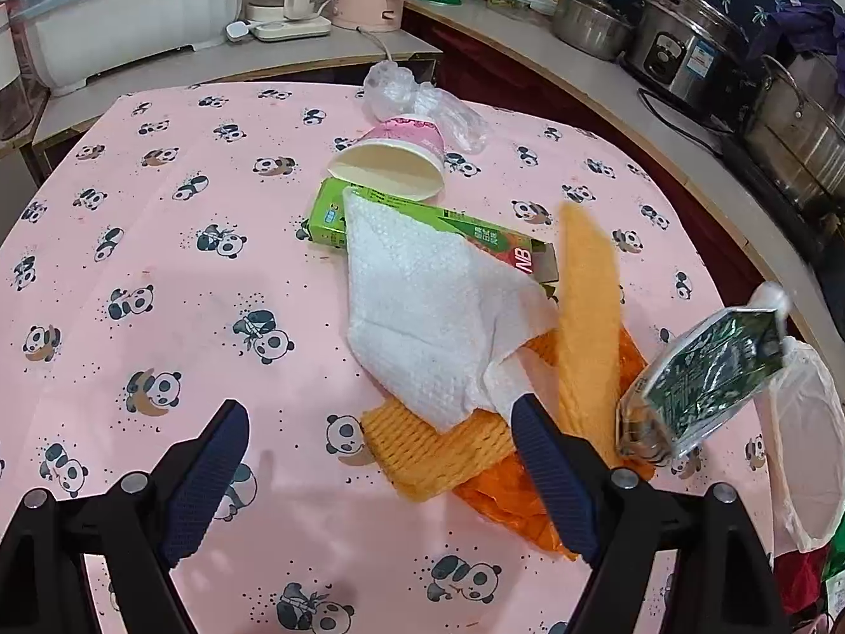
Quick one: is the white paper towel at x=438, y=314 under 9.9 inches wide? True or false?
true
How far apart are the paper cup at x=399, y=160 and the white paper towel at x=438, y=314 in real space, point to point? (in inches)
4.8 inches
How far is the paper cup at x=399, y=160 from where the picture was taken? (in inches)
10.5 inches
